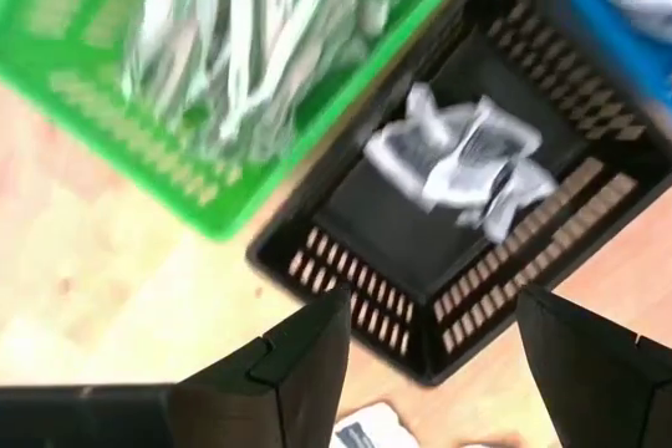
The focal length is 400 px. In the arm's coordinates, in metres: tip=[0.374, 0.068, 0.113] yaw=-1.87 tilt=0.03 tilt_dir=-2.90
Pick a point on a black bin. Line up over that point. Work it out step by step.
Black bin: pixel (437, 280)
Going straight down, the gripper lands at: (412, 191)
Error right in the picture ≈ 0.016 m
Error up in the picture ≈ -0.057 m
Picture right, in the arm's axes = (cos(yaw), sin(yaw)) = (cos(-1.87), sin(-1.87)) = (-0.295, -0.956)
Picture up, in the arm's axes = (-sin(yaw), cos(yaw)) = (0.956, -0.295)
Move = error right × picture right + error up × picture up = 0.016 × (-0.295, -0.956) + (-0.057) × (0.956, -0.295) = (-0.059, 0.002) m
Goal = tip + move = (0.374, 0.068) + (-0.059, 0.002) = (0.315, 0.070) m
Length of the move = √((-0.059)² + 0.002²) = 0.059 m
Lined up before moving (within 0.02 m)? 0.059 ≥ 0.02, so no
